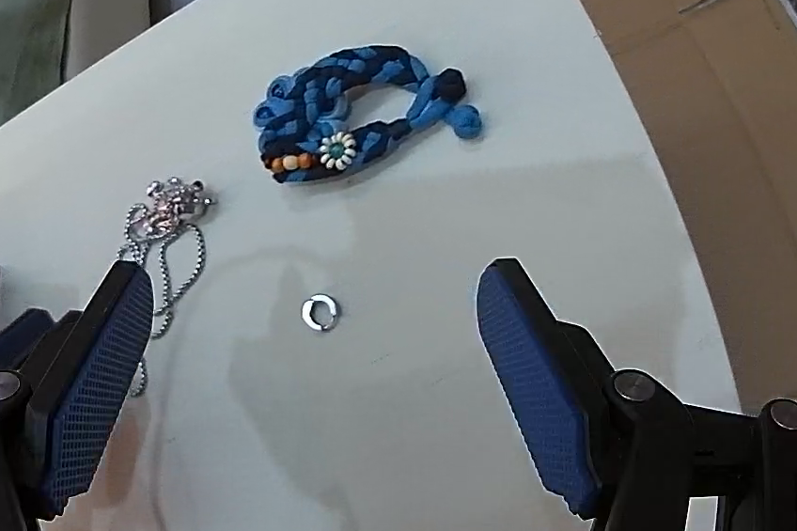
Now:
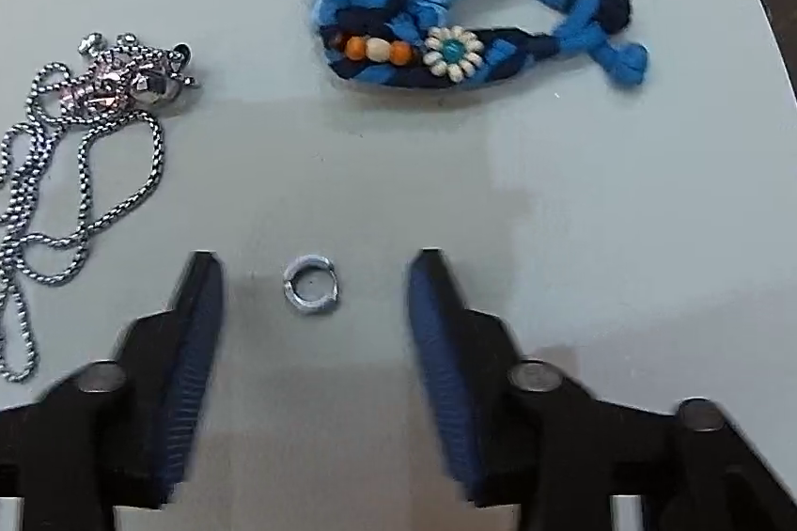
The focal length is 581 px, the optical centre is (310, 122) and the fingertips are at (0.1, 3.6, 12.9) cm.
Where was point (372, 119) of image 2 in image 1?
[314, 200]
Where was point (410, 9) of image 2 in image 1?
[315, 128]
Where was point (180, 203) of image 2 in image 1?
[220, 275]
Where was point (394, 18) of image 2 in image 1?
[305, 137]
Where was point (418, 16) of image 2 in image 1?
[321, 130]
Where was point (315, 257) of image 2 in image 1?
[319, 295]
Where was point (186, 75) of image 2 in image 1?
[205, 198]
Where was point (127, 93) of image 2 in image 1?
[175, 216]
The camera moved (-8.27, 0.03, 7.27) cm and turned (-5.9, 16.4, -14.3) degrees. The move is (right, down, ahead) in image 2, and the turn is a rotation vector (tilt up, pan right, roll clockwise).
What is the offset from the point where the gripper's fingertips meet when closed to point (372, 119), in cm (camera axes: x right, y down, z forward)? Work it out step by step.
In image 1: (314, 200)
Lens distortion: small
Corrected for the turn = (314, 200) rotated by (5.9, -16.4, 14.3) degrees = (133, 119)
Shift in x = 133 - 372 = -239 px
Pixels from centre = 133 - 310 = -177 px
Depth = (focal length * move right - pixels from centre * move ahead) / shift = (581 * (-8.27) - (-177) * 7.27) / (-239) = (-4804.87 - (-1286.79)) / (-239) = -3518.08 / (-239) = 14.7 cm
Right of the camera = (x - centre x) * depth / focal length = (372 - 310) * 14.7 / 581 = 1.6 cm
Down from the camera = (y - centre y) * depth / focal length = (119 - 122) * 14.7 / 581 = -0.1 cm
From the fingertips = (right, down, depth) - fingertips = (1.6, -0.1, 14.7) - (0.1, 3.6, 12.9) = (1.5, -3.7, 1.8) cm
Between the fingers? no
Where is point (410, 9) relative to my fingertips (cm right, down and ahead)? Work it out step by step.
In image 1: (315, 128)
Lens distortion: small
Corrected for the turn = (315, 128) rotated by (5.9, -16.4, 14.3) degrees = (152, 47)
Shift in x = 152 - 410 = -258 px
Pixels from centre = 152 - 310 = -158 px
Depth = (focal length * move right - pixels from centre * move ahead) / shift = (581 * (-8.27) - (-158) * 7.27) / (-258) = (-4804.87 - (-1148.66)) / (-258) = -3656.21 / (-258) = 14.2 cm
Right of the camera = (x - centre x) * depth / focal length = (410 - 310) * 14.2 / 581 = 2.4 cm
Down from the camera = (y - centre y) * depth / focal length = (9 - 122) * 14.2 / 581 = -2.8 cm
From the fingertips = (right, down, depth) - fingertips = (2.4, -2.8, 14.2) - (0.1, 3.6, 12.9) = (2.3, -6.4, 1.3) cm
Between the fingers? no
